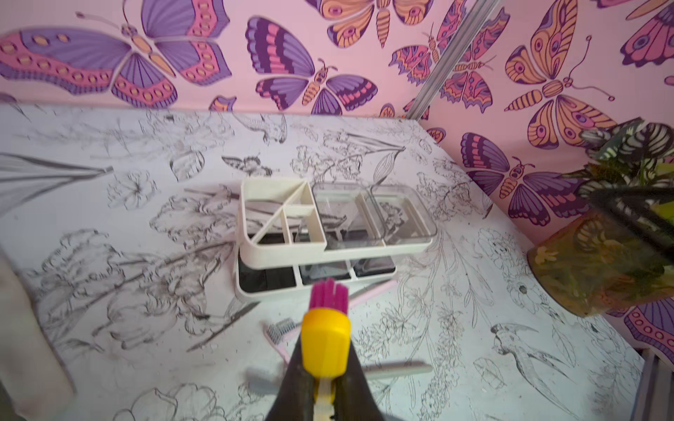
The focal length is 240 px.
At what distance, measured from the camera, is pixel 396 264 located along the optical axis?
37.5 cm

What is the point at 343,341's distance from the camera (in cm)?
6.8

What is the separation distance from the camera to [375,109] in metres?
0.711

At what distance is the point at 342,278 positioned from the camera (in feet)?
1.023

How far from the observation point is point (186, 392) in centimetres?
20.6

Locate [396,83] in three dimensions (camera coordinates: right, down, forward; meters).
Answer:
(0.203, -0.331, 0.679)

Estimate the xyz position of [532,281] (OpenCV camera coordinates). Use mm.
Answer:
(413, 140, 471)

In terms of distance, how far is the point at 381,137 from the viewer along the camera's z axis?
61.4 centimetres

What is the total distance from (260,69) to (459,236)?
1.667ft

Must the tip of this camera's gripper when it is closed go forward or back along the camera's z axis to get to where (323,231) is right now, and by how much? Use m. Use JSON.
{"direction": "forward", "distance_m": 0.125}

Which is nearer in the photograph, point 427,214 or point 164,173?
point 427,214

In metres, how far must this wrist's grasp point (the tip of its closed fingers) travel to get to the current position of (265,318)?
0.193

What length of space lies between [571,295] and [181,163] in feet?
2.336

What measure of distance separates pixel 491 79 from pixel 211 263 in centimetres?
76.6

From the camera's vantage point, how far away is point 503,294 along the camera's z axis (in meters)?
0.417

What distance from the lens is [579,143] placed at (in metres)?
0.504

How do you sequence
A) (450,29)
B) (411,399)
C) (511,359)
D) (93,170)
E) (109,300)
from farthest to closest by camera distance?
(450,29)
(511,359)
(93,170)
(411,399)
(109,300)

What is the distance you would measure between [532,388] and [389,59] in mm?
664

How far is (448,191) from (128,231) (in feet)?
1.962

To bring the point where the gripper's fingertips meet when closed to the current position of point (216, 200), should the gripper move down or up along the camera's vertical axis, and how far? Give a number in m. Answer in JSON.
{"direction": "up", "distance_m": 0.058}

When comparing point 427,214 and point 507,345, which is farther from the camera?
point 507,345

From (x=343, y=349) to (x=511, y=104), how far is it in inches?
29.61

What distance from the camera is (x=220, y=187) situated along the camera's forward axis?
0.347 m

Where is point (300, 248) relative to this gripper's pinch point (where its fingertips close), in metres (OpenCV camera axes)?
(-0.023, -0.016, 0.113)

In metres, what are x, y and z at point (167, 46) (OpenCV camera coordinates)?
(-0.257, -0.243, 0.383)

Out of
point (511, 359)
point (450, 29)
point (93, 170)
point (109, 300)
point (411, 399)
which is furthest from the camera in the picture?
point (450, 29)

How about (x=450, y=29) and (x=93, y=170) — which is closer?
(x=93, y=170)
